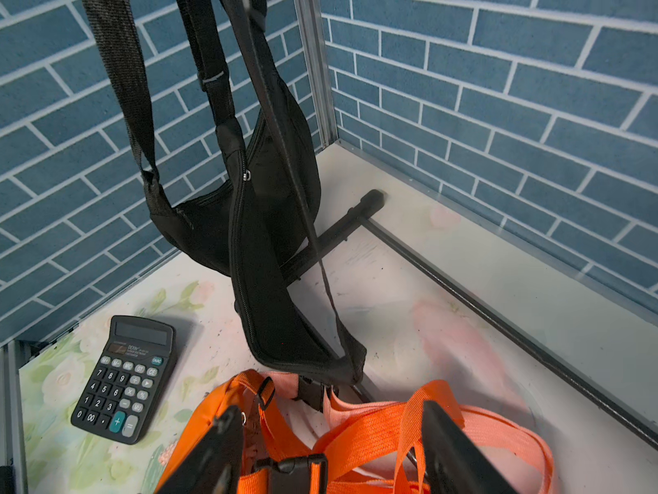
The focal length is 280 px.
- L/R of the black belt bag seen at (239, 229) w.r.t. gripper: left
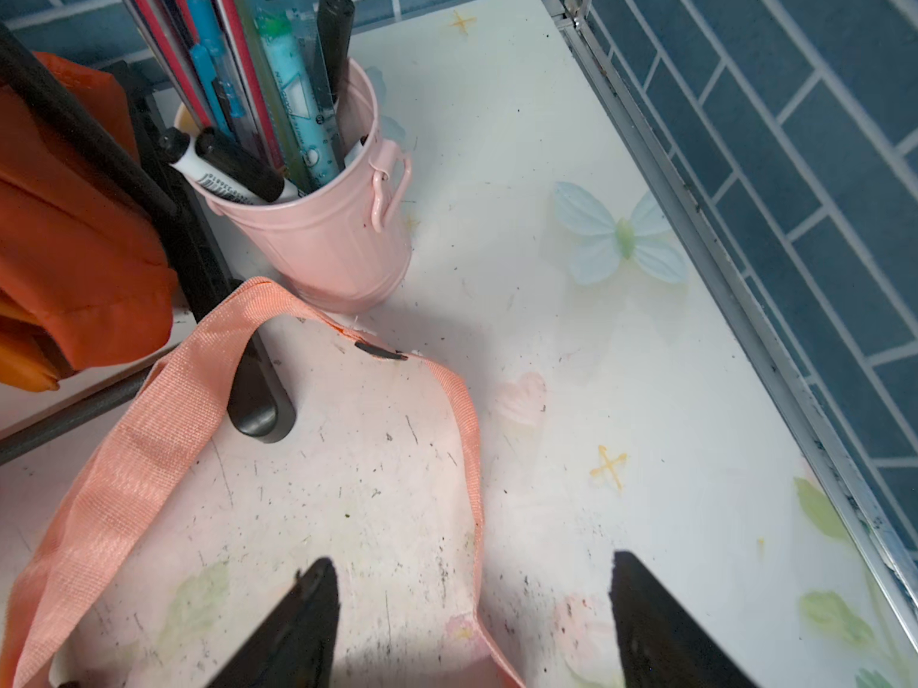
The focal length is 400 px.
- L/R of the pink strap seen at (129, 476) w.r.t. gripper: left
